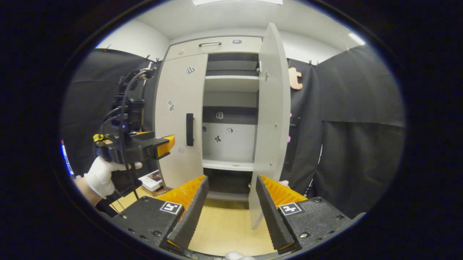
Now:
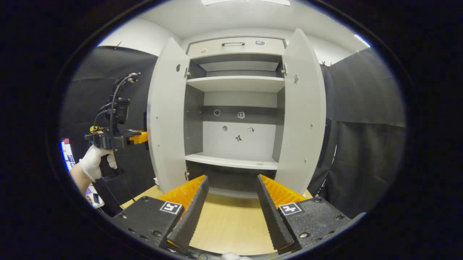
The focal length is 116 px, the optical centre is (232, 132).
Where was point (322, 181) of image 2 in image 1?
[309, 181]
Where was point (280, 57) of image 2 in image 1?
[256, 55]
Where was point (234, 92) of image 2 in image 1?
[213, 93]
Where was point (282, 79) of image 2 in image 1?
[257, 78]
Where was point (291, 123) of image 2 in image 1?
[262, 123]
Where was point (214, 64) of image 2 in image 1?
hidden
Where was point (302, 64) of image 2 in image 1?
[271, 60]
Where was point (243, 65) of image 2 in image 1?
[222, 65]
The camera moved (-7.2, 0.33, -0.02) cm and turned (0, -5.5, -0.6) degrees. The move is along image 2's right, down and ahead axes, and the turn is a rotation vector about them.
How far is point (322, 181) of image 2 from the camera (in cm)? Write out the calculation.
Match in image 1: (309, 181)
Lens distortion: too large to triangulate
Depth by eye ≈ 91.8 cm
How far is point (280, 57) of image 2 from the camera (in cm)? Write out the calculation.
Match in image 1: (256, 55)
Lens distortion: too large to triangulate
Depth by eye ≈ 43.0 cm
